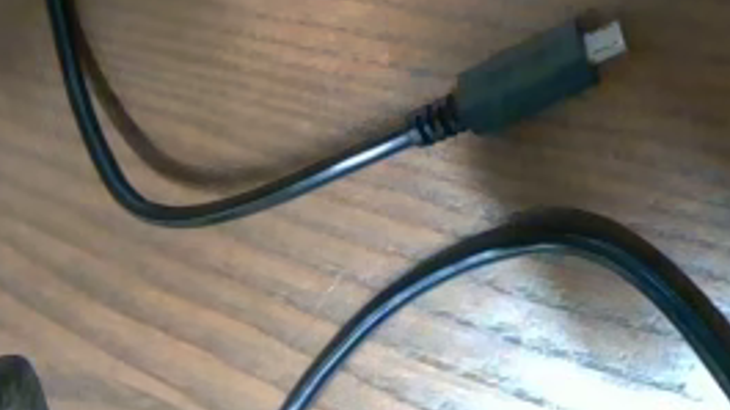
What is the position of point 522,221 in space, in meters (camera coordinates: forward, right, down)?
(0.143, 0.025, 0.003)

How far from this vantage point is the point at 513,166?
0.14 m

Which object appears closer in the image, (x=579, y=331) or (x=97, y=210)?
(x=579, y=331)

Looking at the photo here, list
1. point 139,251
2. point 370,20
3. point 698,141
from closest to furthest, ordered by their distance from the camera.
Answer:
point 698,141, point 370,20, point 139,251

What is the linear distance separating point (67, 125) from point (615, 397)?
5.13 inches

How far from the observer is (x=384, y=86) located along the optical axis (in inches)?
6.10

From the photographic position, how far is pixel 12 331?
21.8 centimetres

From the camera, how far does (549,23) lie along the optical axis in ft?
0.45

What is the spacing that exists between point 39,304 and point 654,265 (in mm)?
141

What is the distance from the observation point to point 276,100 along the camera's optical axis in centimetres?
16.8

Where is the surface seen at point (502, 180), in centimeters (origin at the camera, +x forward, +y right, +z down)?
(14.4, 2.3, -0.4)

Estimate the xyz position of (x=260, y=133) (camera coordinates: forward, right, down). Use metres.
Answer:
(0.172, -0.019, -0.014)

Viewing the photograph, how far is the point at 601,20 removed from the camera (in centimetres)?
13.2

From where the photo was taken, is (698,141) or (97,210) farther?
(97,210)

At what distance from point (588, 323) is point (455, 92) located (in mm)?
42

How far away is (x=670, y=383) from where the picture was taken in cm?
13.1

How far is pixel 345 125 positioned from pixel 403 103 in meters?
0.01

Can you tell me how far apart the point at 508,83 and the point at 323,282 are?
5.4cm

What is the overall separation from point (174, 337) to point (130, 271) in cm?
1.8

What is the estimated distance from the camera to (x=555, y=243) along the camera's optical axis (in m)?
0.14

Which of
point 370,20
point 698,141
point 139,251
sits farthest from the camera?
point 139,251

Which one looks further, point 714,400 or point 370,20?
point 370,20

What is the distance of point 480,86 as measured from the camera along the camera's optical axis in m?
0.14
